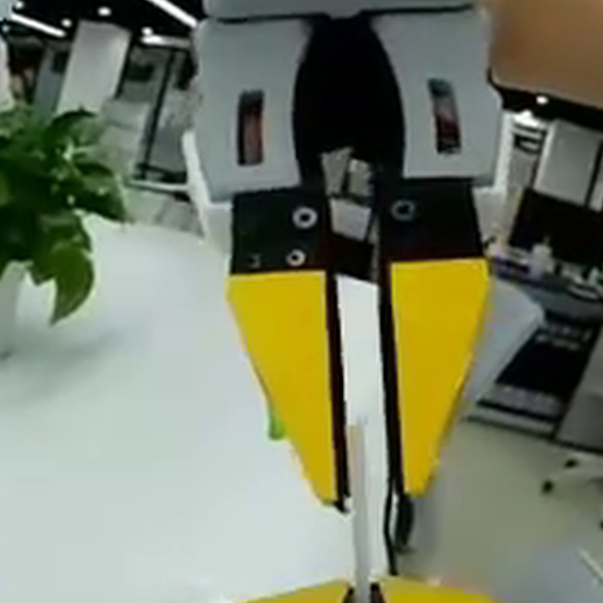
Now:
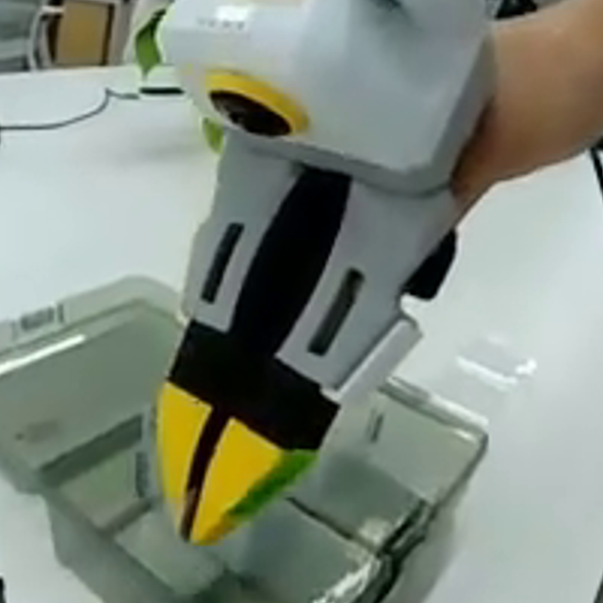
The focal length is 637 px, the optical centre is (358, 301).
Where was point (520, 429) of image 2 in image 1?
out of view
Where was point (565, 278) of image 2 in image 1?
[279, 469]
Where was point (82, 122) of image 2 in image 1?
out of view
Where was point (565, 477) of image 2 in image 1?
out of view
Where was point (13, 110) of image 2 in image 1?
out of view
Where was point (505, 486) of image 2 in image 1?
out of view
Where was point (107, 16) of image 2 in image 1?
out of view
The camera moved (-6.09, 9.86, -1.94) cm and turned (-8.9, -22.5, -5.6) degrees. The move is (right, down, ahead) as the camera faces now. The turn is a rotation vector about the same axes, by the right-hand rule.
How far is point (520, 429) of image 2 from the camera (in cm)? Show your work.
In image 1: out of view, so can't triangulate
Estimated depth ≈ 38.0 cm
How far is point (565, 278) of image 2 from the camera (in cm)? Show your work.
In image 1: (279, 469)
Lens distortion: too large to triangulate
Estimated depth ≈ 65.1 cm
